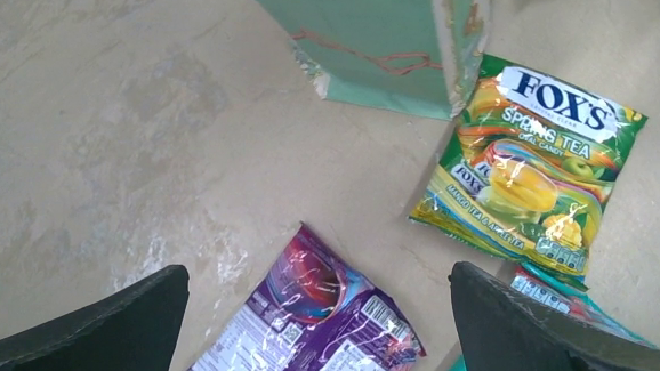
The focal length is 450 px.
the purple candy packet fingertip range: 0.185 meters.
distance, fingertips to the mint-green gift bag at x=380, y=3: 0.124 meters.
